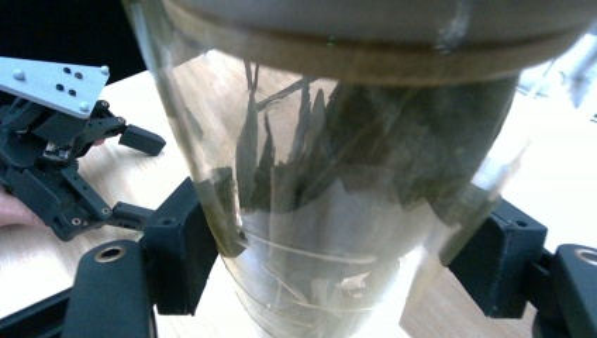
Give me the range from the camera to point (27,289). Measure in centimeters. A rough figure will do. Approximately 24 centimeters
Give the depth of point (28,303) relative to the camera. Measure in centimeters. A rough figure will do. Approximately 23 centimeters
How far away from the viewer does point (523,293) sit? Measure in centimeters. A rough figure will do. Approximately 7 centimeters
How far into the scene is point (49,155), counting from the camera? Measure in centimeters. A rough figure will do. Approximately 22 centimeters
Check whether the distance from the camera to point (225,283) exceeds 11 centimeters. Yes
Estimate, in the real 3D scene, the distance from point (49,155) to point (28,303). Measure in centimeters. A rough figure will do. Approximately 11 centimeters
